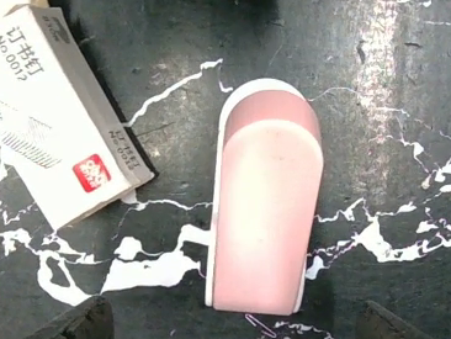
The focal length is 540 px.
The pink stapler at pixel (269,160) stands 5.6 cm high.
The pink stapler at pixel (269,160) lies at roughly 11.2 cm from the camera.
